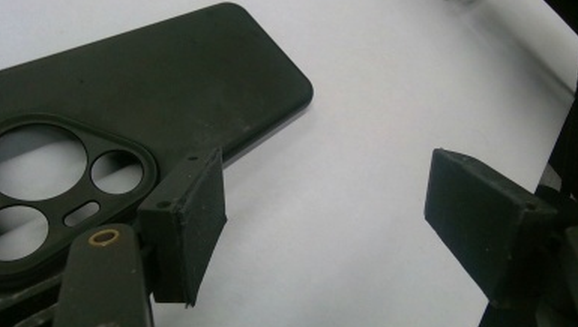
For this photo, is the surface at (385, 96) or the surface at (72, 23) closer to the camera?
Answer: The surface at (72, 23).
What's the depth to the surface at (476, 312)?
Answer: 7.1 in.
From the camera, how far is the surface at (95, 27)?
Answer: 6.3 in.
